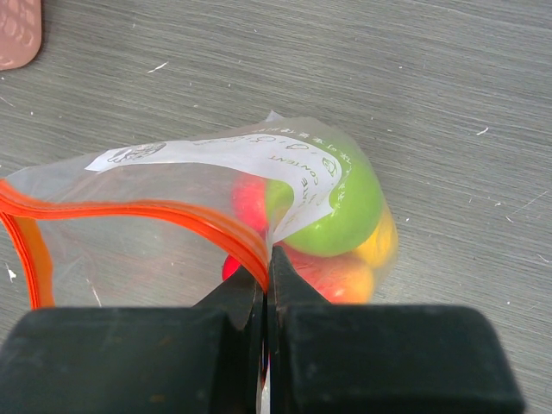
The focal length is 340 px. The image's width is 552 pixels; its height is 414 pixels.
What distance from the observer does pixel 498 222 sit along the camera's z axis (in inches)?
12.79

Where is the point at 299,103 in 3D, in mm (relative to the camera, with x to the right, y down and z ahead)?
(29, -110, 348)

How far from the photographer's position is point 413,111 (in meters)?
0.334

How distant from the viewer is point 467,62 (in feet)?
1.076

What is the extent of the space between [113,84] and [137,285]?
223 mm

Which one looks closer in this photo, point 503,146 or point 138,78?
point 503,146

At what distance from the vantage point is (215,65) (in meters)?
0.358

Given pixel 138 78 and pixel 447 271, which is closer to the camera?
pixel 447 271

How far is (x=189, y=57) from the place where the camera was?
14.24 inches

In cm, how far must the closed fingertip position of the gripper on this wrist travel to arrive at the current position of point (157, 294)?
25.9

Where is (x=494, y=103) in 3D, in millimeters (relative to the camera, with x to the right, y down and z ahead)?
(217, -104, 325)

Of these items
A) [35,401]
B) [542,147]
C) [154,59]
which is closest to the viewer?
[35,401]

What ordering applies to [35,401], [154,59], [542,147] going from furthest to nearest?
[154,59]
[542,147]
[35,401]

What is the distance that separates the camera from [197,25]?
0.361 metres

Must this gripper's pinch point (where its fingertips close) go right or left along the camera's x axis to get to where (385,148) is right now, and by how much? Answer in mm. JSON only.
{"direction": "right", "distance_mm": 117}

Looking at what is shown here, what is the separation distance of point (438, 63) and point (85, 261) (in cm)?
42.7

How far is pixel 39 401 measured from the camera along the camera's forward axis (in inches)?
1.14

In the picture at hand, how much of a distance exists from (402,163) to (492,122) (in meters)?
0.094

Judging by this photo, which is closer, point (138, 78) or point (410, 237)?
point (410, 237)

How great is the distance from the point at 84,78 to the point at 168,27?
0.112 meters

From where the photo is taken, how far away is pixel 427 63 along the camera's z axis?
333 mm

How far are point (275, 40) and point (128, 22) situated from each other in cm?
16.6

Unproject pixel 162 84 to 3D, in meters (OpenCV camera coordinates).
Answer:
(-0.118, -0.137, 0.365)

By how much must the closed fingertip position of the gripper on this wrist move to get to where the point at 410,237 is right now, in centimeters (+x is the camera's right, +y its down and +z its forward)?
(14.0, 0.9, 18.5)

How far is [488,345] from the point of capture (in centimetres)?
3.2

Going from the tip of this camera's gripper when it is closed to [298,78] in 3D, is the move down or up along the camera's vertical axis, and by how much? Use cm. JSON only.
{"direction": "up", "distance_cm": 15.4}

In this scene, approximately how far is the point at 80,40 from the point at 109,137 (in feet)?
0.378
